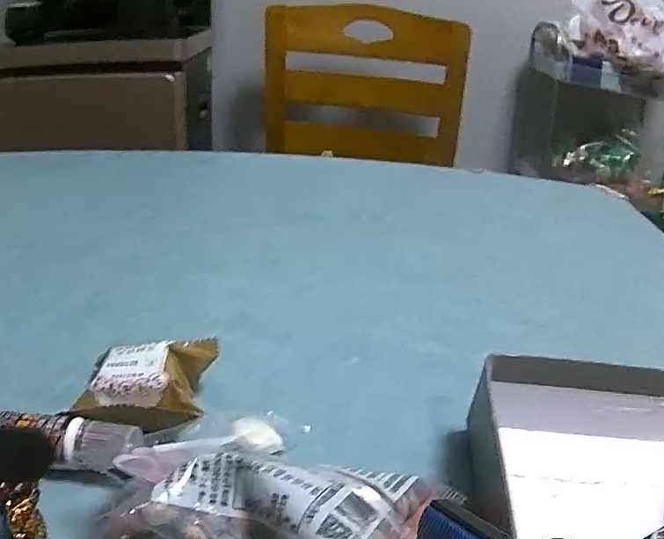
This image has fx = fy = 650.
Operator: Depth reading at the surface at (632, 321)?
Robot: 412 millimetres.
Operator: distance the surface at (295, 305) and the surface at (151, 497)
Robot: 213 millimetres.
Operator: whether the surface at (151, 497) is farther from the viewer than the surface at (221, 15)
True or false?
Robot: False.
